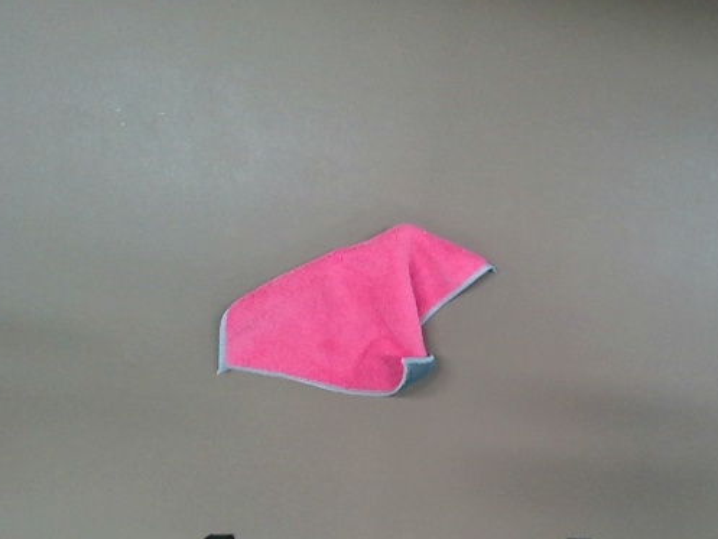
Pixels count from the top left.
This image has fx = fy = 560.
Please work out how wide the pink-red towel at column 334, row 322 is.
0.153 metres

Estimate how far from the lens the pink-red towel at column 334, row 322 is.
0.564 metres

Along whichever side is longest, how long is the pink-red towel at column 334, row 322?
0.266 metres

